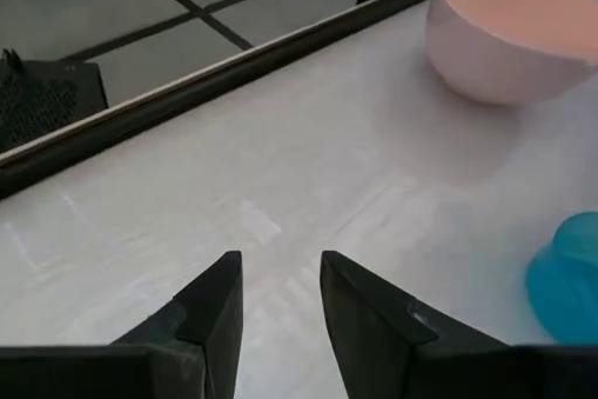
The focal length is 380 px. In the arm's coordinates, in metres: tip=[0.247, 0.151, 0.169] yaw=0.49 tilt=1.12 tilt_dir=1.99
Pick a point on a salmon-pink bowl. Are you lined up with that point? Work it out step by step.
Salmon-pink bowl: pixel (508, 65)
Going straight down, the gripper lands: below the image
Gap right in the image ≈ 0.251 m
Gap up in the image ≈ 0.289 m
Image right, in the arm's axes = (cos(yaw), sin(yaw)) = (cos(0.49), sin(0.49)) = (0.882, 0.471)
Image up, in the arm's axes = (-sin(yaw), cos(yaw)) = (-0.471, 0.882)
Move = gap right × image right + gap up × image up = 0.251 × (0.882, 0.471) + 0.289 × (-0.471, 0.882) = (0.085, 0.373) m
Target = tip + move = (0.247, 0.151) + (0.085, 0.373) = (0.332, 0.524) m
Length of the move = √(0.085² + 0.373²) = 0.383 m
Lined up (within 0.02 m)? 0.383 ≥ 0.02, so no
